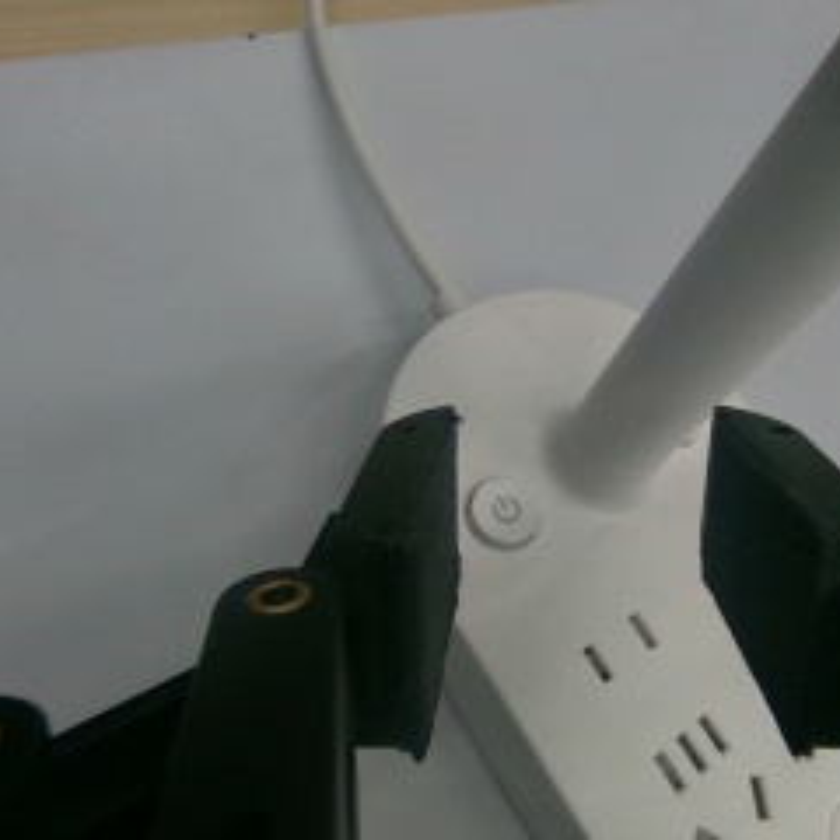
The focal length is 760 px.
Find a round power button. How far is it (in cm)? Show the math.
Pixel: (502, 502)
Edges: (504, 481), (504, 547)
Size in the image = 547 - 481 = 66 px
Real size: about 1.4 cm
Distance from the camera = focal length * real size / size in the image = 760 * 1.4 / 66 = 16.1 cm
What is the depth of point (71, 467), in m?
0.171
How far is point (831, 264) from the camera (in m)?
0.106
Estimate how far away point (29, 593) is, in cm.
15.7
